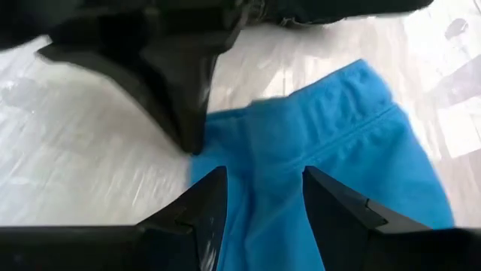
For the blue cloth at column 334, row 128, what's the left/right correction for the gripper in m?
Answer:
0.038 right
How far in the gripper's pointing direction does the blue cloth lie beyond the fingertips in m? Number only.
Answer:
0.026
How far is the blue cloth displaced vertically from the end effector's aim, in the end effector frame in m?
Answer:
0.015 up
